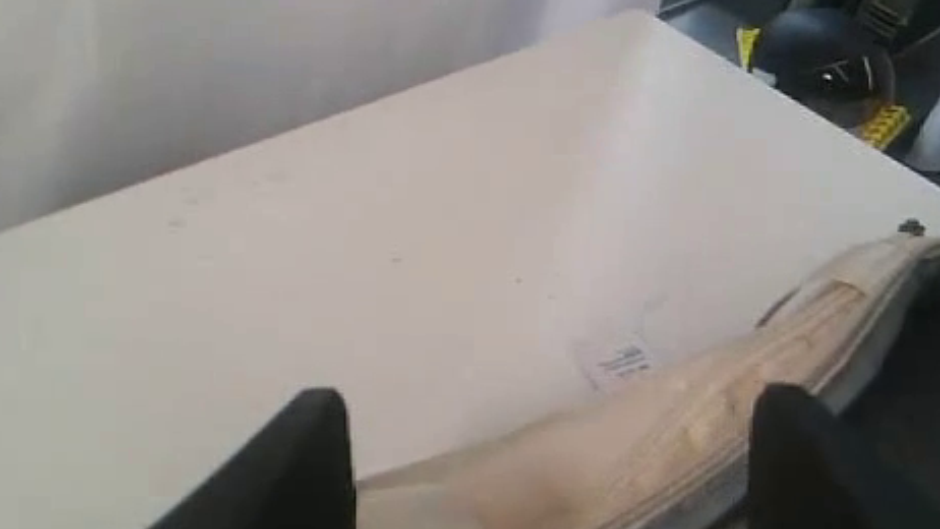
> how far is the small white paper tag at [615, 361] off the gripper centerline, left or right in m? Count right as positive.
0.042
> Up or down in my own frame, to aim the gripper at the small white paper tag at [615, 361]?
down
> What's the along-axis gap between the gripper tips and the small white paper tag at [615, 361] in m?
0.385
